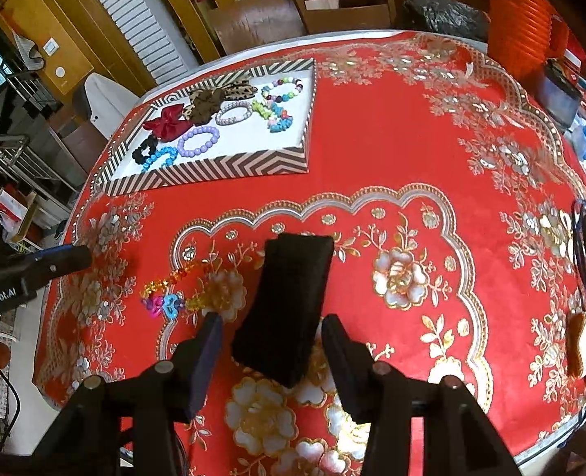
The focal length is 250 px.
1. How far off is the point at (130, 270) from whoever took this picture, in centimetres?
24.2 cm
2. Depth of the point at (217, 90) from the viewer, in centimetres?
35.5 cm
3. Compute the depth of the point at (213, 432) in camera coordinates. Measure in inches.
5.8 in
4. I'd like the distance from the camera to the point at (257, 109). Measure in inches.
12.7 in
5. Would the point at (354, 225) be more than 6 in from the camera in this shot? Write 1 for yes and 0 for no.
1
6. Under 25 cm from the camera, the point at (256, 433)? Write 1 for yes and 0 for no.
1
